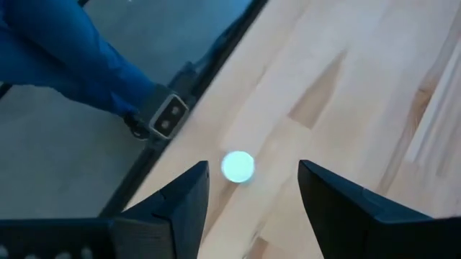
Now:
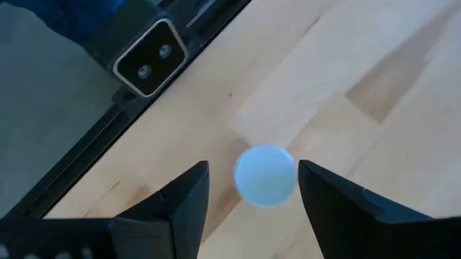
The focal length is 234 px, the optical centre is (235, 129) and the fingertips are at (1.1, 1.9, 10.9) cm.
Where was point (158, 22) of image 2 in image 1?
[172, 98]
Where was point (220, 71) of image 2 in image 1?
[209, 114]
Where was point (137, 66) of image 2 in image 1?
[160, 121]
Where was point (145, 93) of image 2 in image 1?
[167, 136]
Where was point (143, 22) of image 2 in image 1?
[164, 99]
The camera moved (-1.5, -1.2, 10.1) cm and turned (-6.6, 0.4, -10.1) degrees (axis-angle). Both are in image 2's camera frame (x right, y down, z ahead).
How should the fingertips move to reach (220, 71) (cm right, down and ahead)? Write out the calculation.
Same point in image 1: (209, 114)
Lens distortion: small
Without the rotation = (209, 114) rotated by (6.6, -0.4, 10.1) degrees = (212, 82)
Parallax in y = 82 - 71 = 11 px
Pixels from centre = 82 - 129 = -47 px
Depth = (focal length · move down - pixels from centre · move ahead) / parallax = (234 · (-1.2) - (-47) · 10.1) / 11 = (-280.8 - (-474.7)) / 11 = 193.9 / 11 = 17.6 cm
Right of the camera = (x - centre x) · depth / focal length = (220 - 235) · 17.6 / 234 = -1.1 cm
Down from the camera = (y - centre y) · depth / focal length = (71 - 129) · 17.6 / 234 = -4.4 cm
From the fingertips = (right, down, depth) - fingertips = (-1.1, -4.4, 17.6) - (1.1, 1.9, 10.9) = (-2.2, -6.3, 6.7) cm
Between the fingers? no
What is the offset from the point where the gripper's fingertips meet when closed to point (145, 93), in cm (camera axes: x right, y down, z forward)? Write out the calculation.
Same point in image 1: (167, 136)
Lens distortion: small
Without the rotation = (167, 136) rotated by (6.6, -0.4, 10.1) degrees = (167, 97)
Parallax in x = 167 - 145 = 22 px
Pixels from centre = 167 - 235 = -68 px
Depth = (focal length · move right - pixels from centre · move ahead) / parallax = (234 · (-1.5) - (-68) · 10.1) / 22 = (-351 - (-686.8)) / 22 = 335.8 / 22 = 15.3 cm
Right of the camera = (x - centre x) · depth / focal length = (145 - 235) · 15.3 / 234 = -5.9 cm
Down from the camera = (y - centre y) · depth / focal length = (93 - 129) · 15.3 / 234 = -2.4 cm
From the fingertips = (right, down, depth) - fingertips = (-5.9, -2.4, 15.3) - (1.1, 1.9, 10.9) = (-7.0, -4.3, 4.4) cm
Between the fingers? no
